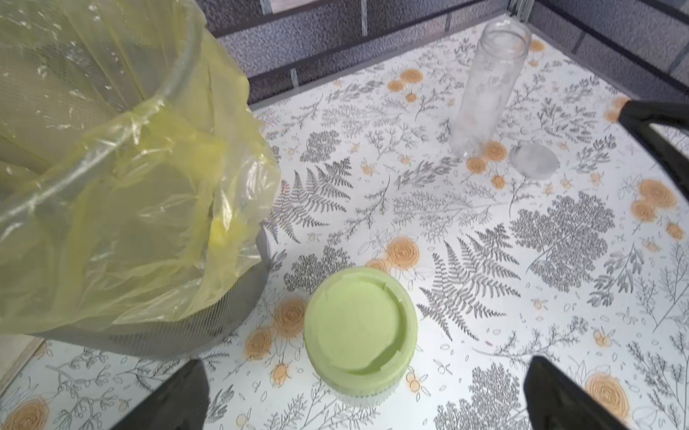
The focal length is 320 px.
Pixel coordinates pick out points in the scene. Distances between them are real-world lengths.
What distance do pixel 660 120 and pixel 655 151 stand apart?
0.055ft

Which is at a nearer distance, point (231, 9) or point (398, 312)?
point (398, 312)

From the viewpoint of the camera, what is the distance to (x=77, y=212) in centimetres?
13.9

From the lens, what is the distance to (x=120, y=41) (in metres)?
0.27

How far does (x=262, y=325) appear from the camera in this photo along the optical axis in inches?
14.68

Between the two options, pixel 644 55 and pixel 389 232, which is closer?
pixel 389 232

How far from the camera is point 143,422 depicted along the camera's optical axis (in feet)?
0.25

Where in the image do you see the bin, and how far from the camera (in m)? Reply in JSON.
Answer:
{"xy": [205, 325], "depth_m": 0.323}

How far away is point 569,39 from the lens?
0.65 metres

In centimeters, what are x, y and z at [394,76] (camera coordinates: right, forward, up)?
(9.3, 57.2, 23.9)

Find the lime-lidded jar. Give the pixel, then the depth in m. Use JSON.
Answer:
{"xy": [361, 334], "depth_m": 0.231}

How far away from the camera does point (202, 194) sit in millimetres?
180

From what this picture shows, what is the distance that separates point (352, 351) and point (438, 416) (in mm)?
159

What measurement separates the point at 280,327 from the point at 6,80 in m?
0.31

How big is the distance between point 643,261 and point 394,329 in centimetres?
35.9

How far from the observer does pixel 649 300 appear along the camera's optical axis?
355 mm

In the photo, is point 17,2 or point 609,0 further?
point 609,0

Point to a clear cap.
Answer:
(536,162)

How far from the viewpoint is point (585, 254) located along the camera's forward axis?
1.268ft

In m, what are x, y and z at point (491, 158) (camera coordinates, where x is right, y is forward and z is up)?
(0.222, 0.469, 0.080)
